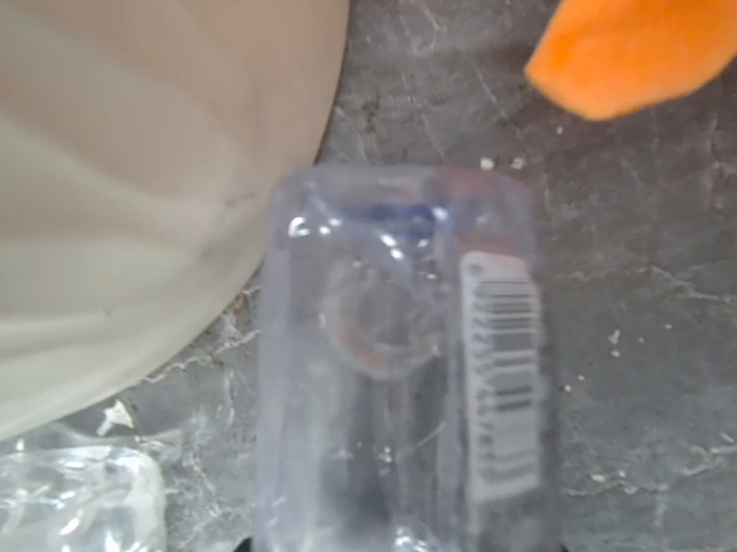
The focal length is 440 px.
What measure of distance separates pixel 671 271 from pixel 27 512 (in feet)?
0.603

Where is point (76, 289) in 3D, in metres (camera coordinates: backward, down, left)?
(-0.064, 0.002, 0.040)

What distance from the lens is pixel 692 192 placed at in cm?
9.8

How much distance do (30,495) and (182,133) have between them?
0.123m

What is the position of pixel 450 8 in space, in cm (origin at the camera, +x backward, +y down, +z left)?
(-11.0, -6.1, -2.1)

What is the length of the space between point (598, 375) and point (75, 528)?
147mm

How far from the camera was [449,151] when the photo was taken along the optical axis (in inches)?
4.30

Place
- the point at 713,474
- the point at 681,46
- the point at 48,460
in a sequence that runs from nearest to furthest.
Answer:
the point at 681,46 → the point at 713,474 → the point at 48,460

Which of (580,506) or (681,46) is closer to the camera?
(681,46)

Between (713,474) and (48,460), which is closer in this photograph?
(713,474)

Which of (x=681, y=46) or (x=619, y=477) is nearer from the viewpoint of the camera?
(x=681, y=46)

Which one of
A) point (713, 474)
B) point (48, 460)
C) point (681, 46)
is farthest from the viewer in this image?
point (48, 460)

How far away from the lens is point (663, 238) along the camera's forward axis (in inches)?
3.89

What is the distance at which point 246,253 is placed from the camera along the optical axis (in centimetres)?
10.5

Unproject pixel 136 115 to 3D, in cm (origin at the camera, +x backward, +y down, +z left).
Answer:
(-5.6, -1.8, 2.7)

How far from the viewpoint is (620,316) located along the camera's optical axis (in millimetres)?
100

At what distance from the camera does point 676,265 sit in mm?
98

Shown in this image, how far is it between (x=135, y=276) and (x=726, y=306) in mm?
123

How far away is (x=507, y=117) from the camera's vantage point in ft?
0.350

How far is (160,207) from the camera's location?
2.69 inches

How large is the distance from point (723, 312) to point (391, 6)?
0.348 ft

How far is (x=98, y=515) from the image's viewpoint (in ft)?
0.408

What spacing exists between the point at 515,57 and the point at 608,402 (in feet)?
0.268
